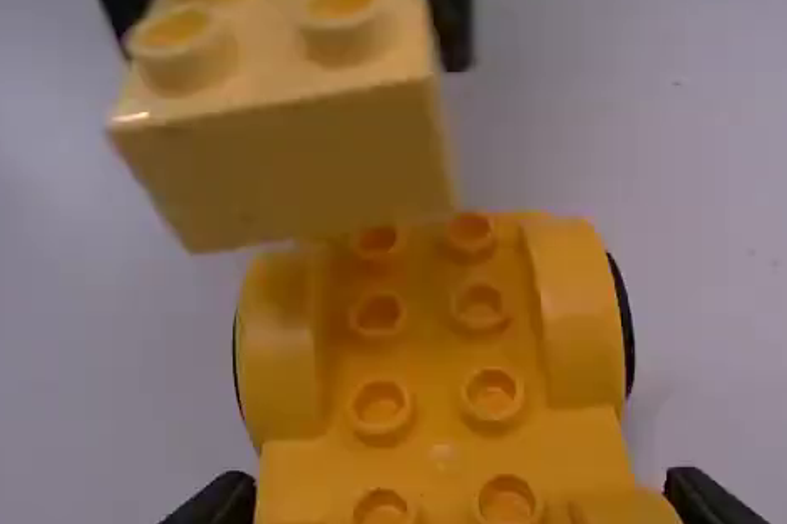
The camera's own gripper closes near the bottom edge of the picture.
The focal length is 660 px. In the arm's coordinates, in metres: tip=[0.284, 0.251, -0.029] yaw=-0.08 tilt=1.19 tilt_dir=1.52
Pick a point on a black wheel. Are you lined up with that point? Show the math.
Black wheel: at (627, 333)
Going straight down, the gripper lands at: (467, 508)
Gap right in the picture ≈ 0.026 m
Gap up in the picture ≈ 0.022 m
Picture right, in the arm's axes = (cos(yaw), sin(yaw)) = (cos(-0.08), sin(-0.08)) = (0.997, -0.080)
Picture up, in the arm's axes = (-sin(yaw), cos(yaw)) = (0.080, 0.997)
Move = gap right · picture right + gap up · picture up = 0.026 · (0.997, -0.080) + 0.022 · (0.080, 0.997) = (0.028, 0.020) m
Target = tip + move = (0.284, 0.251) + (0.028, 0.020) = (0.312, 0.271) m
Length of the move = √(0.028² + 0.020²) = 0.034 m
Lined up (within 0.02 m)? 0.034 ≥ 0.02, so no
